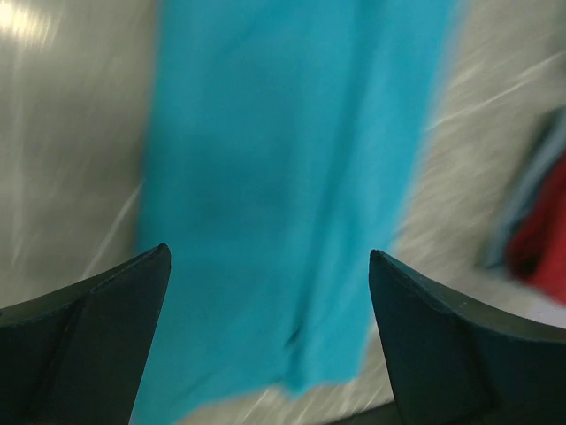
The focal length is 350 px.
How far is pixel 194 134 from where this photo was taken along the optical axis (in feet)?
0.65

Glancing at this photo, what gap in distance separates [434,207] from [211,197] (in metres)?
0.27

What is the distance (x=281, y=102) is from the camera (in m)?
0.23

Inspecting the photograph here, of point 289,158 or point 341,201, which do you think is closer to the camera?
point 289,158

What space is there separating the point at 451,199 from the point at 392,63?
19.6 cm

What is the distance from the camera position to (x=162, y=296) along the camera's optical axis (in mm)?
143

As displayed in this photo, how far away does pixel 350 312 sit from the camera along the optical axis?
336mm

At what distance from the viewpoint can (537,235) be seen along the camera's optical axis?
1.385 ft

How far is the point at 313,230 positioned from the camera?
277 mm

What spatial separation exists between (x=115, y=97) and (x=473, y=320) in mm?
181

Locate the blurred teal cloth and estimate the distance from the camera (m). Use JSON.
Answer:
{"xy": [283, 177], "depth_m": 0.244}

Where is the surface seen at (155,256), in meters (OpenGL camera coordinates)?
(-0.049, -0.016, -0.134)

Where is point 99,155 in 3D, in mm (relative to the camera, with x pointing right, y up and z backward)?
(-94, 31, -178)

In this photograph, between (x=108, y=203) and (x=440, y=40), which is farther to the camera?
(x=440, y=40)

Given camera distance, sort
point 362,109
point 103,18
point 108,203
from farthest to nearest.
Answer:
point 362,109, point 108,203, point 103,18

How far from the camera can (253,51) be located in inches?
8.10

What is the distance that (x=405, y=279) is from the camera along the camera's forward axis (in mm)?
107

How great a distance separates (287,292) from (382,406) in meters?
0.27
